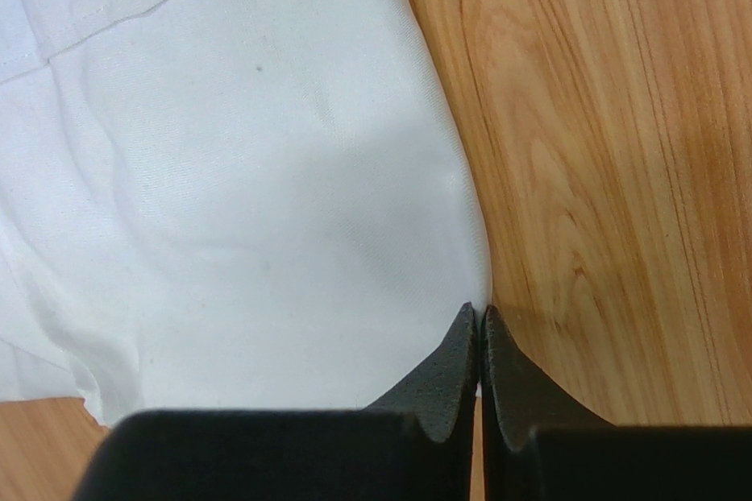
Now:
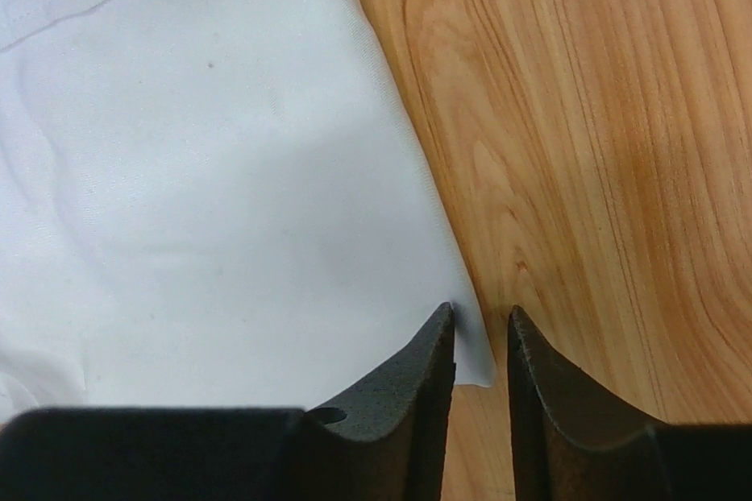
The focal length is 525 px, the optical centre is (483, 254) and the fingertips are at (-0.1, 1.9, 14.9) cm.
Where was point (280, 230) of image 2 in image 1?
[322, 232]
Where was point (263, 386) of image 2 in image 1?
[312, 382]
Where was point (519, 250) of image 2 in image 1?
[577, 255]
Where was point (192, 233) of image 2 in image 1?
[239, 230]
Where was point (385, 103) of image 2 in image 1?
[431, 106]
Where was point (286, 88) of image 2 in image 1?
[332, 91]
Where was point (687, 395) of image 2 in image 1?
out of view
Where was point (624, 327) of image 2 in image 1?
[690, 343]
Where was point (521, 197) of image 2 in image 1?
[581, 199]
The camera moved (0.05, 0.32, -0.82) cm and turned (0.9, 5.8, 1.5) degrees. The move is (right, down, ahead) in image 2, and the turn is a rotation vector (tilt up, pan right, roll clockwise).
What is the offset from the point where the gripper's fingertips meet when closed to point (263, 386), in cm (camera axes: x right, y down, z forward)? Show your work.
Match in image 1: (312, 382)
Lens distortion: small
Corrected for the turn = (312, 382) rotated by (-0.9, -5.8, -1.5) degrees = (254, 401)
Shift in y = 401 - 386 = 15 px
Pixels from centre = 401 - 254 = 147 px
Depth = (focal length * move down - pixels from centre * move ahead) / shift = (525 * 0.32 - 147 * (-0.82)) / 15 = (168 - (-120.54)) / 15 = 288.54 / 15 = 19.2 cm
Right of the camera = (x - centre x) * depth / focal length = (263 - 483) * 19.2 / 525 = -8.0 cm
Down from the camera = (y - centre y) * depth / focal length = (386 - 254) * 19.2 / 525 = 4.8 cm
Offset = (right, down, depth) - fingertips = (-8.0, 4.8, 19.2) - (-0.1, 1.9, 14.9) = (-7.9, 2.9, 4.3) cm
Between the fingers? no
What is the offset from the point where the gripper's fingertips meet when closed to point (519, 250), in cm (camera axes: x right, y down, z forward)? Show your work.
Match in image 1: (577, 255)
Lens distortion: small, but the parallax is too slight for a reliable depth
Depth ~ 14.6 cm
Right of the camera = (x - centre x) * depth / focal length = (519 - 483) * 14.6 / 525 = 1.0 cm
Down from the camera = (y - centre y) * depth / focal length = (250 - 254) * 14.6 / 525 = -0.1 cm
Offset = (right, down, depth) - fingertips = (1.0, -0.1, 14.6) - (-0.1, 1.9, 14.9) = (1.1, -2.0, -0.3) cm
Between the fingers? maybe
